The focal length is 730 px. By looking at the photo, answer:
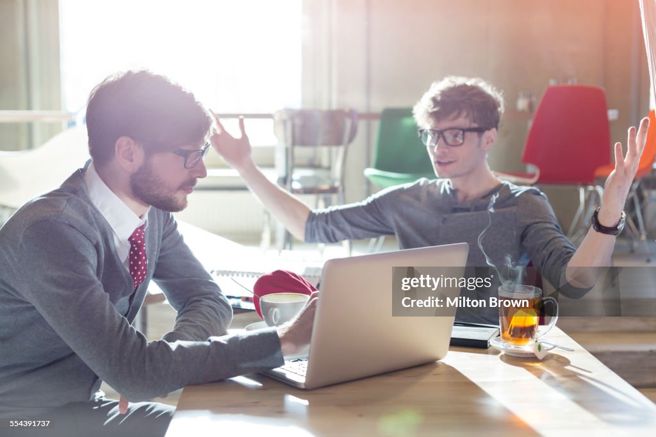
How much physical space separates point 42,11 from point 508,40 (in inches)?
141

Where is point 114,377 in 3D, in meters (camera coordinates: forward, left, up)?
(1.10, 0.32, -0.24)

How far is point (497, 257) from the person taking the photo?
6.38 ft

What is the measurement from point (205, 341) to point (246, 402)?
0.20 meters

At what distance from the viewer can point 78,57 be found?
5.70 meters

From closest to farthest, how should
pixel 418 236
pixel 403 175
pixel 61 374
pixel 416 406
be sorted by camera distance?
pixel 416 406, pixel 61 374, pixel 418 236, pixel 403 175

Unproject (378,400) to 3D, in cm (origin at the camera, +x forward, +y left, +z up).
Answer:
(101, -7, -25)

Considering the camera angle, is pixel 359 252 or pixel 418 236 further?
pixel 359 252

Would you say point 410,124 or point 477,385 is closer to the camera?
point 477,385

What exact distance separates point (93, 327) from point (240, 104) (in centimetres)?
489

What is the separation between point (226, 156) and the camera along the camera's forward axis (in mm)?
2049

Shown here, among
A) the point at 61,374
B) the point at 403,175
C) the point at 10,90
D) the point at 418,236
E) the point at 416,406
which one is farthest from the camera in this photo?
the point at 10,90

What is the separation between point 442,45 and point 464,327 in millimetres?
4605

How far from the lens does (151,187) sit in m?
1.35

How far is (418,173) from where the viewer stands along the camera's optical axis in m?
4.41

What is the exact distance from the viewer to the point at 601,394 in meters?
1.03

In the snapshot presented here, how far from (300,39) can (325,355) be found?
16.5 feet

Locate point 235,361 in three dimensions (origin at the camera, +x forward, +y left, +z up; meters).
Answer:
(1.09, 0.14, -0.21)

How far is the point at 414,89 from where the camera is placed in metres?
5.68

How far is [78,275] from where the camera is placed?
3.69ft

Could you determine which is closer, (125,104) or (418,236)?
(125,104)

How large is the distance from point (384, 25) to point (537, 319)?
4.68m

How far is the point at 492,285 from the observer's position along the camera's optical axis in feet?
6.54
